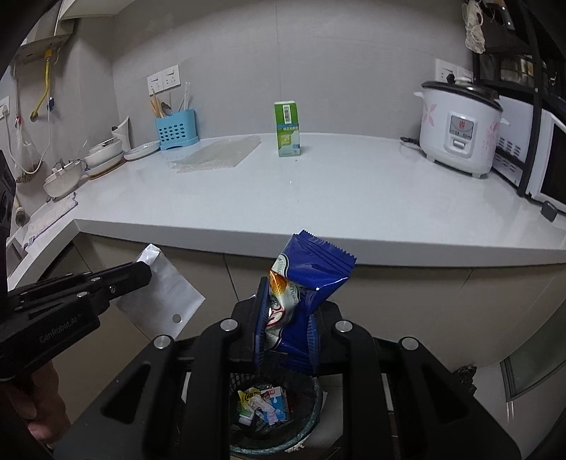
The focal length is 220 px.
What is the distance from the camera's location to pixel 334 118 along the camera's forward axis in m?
0.628

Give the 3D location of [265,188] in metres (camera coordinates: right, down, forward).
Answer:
(-0.035, -0.066, 0.336)

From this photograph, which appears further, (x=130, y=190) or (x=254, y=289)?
(x=130, y=190)

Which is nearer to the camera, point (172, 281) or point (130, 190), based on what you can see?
point (172, 281)

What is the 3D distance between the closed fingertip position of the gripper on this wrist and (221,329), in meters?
0.061

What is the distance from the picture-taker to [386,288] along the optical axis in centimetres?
28.6

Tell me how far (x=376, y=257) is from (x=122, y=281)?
24.7cm

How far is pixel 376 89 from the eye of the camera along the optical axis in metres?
0.540

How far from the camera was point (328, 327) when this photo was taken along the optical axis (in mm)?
80

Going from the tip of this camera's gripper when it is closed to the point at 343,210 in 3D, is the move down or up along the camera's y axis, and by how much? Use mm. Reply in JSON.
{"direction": "up", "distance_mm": 63}

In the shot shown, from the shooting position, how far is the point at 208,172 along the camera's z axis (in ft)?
1.379

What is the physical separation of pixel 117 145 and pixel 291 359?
918 mm

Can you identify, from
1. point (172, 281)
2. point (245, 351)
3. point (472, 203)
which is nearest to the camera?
point (245, 351)

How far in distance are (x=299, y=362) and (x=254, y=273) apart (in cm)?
23.6

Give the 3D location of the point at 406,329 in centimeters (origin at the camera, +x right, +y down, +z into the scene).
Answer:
(22.8, 19.2, 34.5)

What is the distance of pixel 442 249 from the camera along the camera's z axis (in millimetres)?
214

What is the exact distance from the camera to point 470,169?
36.9 centimetres

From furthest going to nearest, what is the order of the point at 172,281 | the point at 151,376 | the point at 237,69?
the point at 237,69 > the point at 172,281 > the point at 151,376

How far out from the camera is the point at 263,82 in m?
0.590

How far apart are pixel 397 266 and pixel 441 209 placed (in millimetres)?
119

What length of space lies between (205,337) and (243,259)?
23.7cm

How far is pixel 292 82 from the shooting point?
57.8cm

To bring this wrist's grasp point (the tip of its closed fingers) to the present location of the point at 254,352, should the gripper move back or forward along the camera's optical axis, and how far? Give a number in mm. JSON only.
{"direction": "back", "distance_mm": 63}

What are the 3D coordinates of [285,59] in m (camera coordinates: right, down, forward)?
(-0.009, -0.540, 0.531)

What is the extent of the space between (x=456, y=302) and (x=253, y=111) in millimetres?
769

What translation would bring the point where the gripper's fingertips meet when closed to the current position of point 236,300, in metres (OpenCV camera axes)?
(-0.096, 0.090, 0.245)
